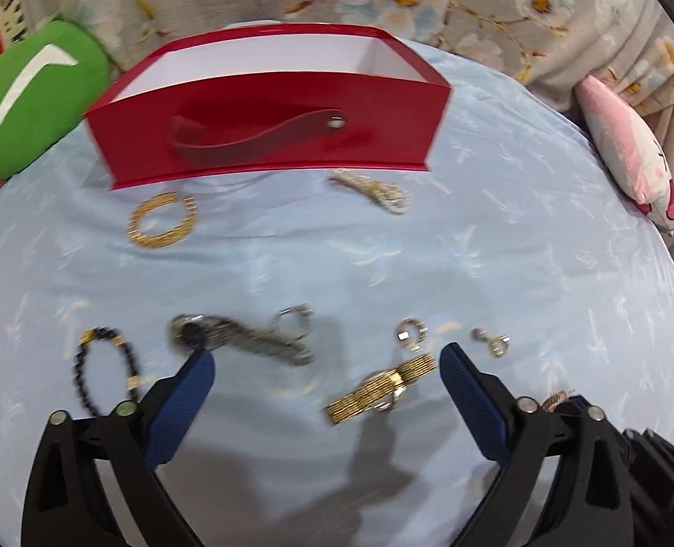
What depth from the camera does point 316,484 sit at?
11.8 cm

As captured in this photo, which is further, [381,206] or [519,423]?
[381,206]

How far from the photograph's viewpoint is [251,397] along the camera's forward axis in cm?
14.0

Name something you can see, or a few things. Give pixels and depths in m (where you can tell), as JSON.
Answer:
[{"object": "light blue sheet", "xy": [485, 251], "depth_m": 0.210}, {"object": "silver ring", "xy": [294, 319]}, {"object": "red box", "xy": [274, 125]}, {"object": "green cushion", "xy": [25, 113]}, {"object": "gold bangle", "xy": [163, 219]}, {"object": "dark silver watch", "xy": [237, 336], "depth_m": 0.153}]

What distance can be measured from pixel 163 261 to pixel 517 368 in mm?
261

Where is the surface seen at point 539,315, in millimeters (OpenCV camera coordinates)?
(162, 34, 183)

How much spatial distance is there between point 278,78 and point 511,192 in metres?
0.261

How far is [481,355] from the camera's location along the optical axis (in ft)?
0.539

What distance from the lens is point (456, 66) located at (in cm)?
38.9

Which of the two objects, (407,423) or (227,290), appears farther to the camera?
(227,290)

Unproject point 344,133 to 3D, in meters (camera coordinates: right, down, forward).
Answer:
(0.007, -0.118, 0.219)

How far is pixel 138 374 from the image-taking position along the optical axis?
0.437 ft

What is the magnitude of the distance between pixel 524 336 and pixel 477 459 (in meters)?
0.095

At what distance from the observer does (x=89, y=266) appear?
0.165 meters

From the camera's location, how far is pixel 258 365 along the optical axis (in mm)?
150

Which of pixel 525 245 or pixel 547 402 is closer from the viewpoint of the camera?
pixel 547 402

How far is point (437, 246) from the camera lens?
0.679 ft

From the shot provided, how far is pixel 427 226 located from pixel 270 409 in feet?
0.568
